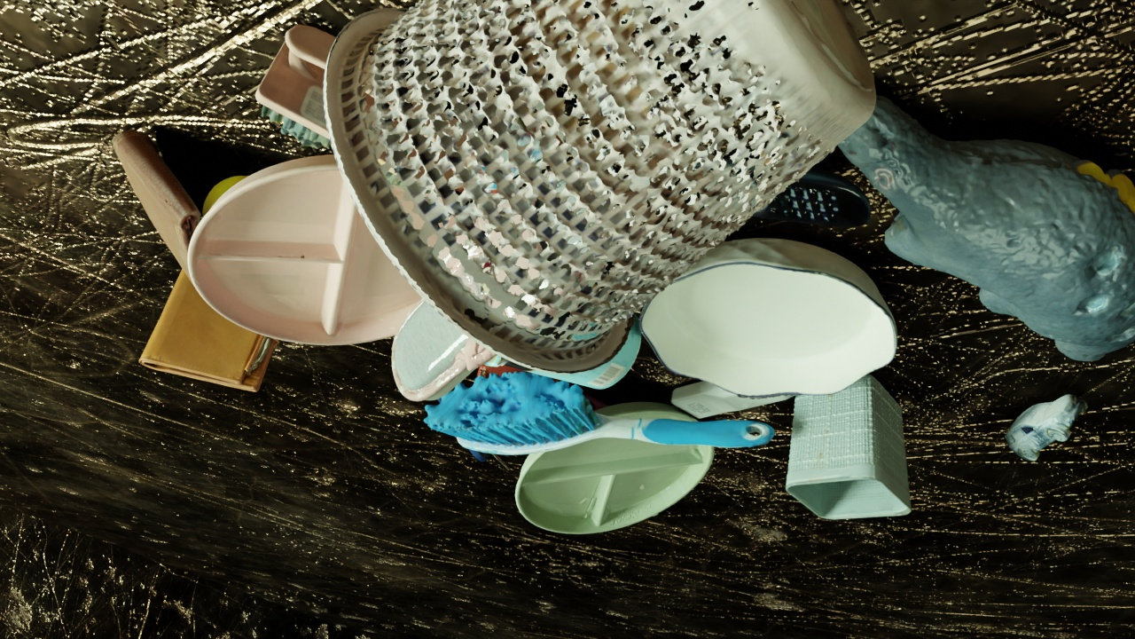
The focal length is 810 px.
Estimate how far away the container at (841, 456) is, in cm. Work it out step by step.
Edges: (867, 375), (867, 518)
Physical size ≈ 13.5 cm
Apparent size = 518 - 375 = 143 px
Distance from the camera = focal length · physical size / apparent size = 810 · 13.5 / 143 = 76.5 cm
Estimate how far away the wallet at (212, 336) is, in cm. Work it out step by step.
Edges: (161, 313), (268, 364)
Physical size ≈ 11.0 cm
Apparent size = √((268 - 161)² + (364 - 313)²) = 119 px
Distance from the camera = focal length · physical size / apparent size = 810 · 11.0 / 119 = 74.9 cm
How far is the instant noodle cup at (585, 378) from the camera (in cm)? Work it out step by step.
Edges: (482, 372), (640, 327)
Physical size ≈ 14.1 cm
Apparent size = √((640 - 482)² + (372 - 327)²) = 164 px
Distance from the camera = focal length · physical size / apparent size = 810 · 14.1 / 164 = 69.6 cm
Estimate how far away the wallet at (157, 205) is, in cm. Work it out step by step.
Edges: (113, 137), (187, 252)
Physical size ≈ 11.2 cm
Apparent size = √((187 - 113)² + (252 - 137)²) = 137 px
Distance from the camera = focal length · physical size / apparent size = 810 · 11.2 / 137 = 66.2 cm
